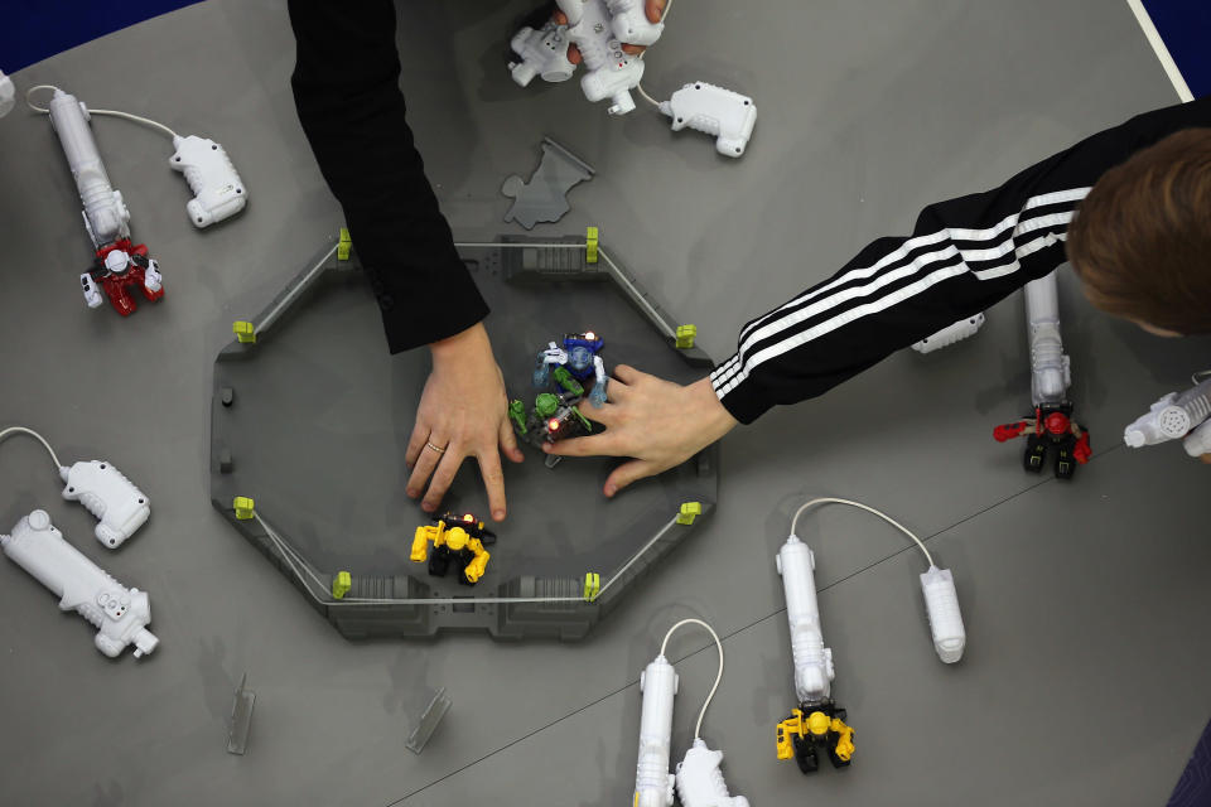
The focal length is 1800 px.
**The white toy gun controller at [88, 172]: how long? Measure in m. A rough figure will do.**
0.2

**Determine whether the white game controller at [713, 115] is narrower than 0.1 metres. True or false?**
True

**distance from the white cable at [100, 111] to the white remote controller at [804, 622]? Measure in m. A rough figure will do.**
0.9

